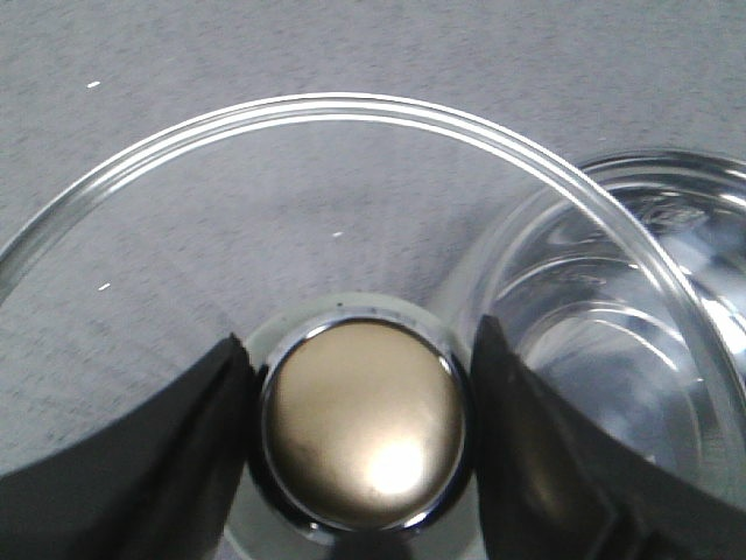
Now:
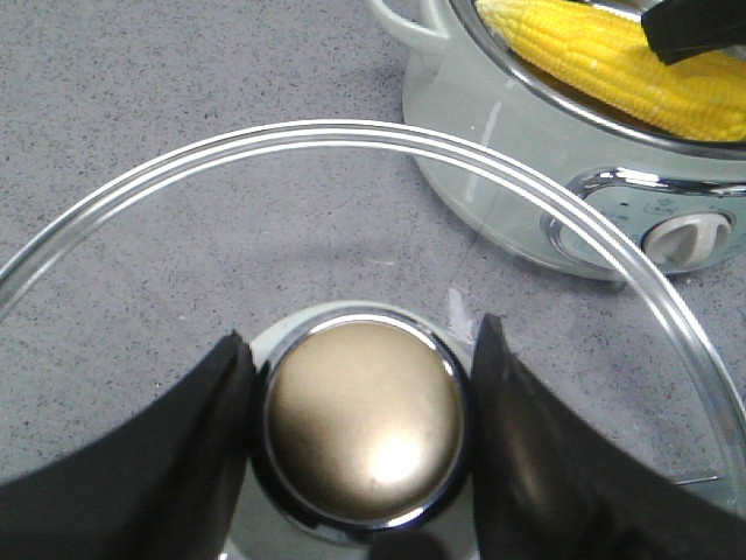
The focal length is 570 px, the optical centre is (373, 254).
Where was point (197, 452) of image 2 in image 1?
on the gripper
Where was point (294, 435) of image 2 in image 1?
moved
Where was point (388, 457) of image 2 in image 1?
moved
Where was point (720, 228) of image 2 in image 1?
out of view
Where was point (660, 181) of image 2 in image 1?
out of view
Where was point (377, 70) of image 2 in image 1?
hidden
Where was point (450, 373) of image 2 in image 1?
moved
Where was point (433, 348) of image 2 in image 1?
moved
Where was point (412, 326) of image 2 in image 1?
moved
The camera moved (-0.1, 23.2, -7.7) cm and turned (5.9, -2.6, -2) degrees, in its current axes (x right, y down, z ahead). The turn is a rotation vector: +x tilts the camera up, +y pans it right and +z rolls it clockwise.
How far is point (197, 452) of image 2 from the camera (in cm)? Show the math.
Match in image 1: it moves with the camera, so can't triangulate
Depth by eye ≈ 8.3 cm
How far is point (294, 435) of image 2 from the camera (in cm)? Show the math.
Match in image 1: it moved, so can't triangulate
Depth by eye ≈ 10.6 cm
